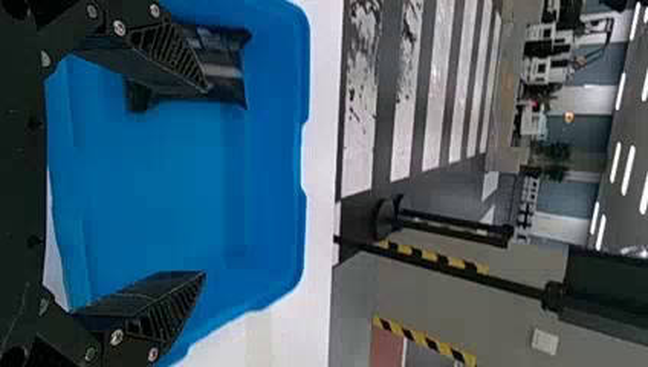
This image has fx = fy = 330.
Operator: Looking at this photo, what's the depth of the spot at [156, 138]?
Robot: 309mm
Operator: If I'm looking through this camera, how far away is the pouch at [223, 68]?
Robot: 318mm
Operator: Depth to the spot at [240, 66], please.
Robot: 336mm
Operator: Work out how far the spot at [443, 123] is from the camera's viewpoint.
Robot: 3606mm
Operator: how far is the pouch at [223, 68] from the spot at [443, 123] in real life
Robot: 3614mm
